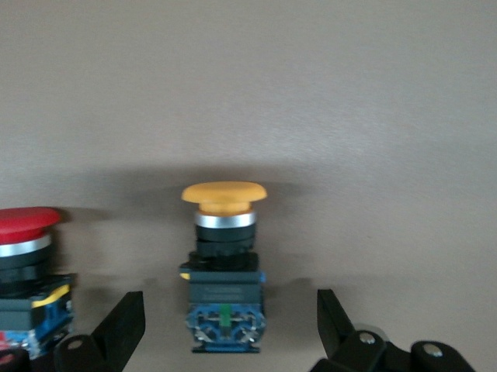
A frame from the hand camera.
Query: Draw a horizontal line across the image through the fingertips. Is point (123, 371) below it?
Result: yes
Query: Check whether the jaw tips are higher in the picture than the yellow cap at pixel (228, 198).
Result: no
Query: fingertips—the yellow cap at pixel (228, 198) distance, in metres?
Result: 0.061
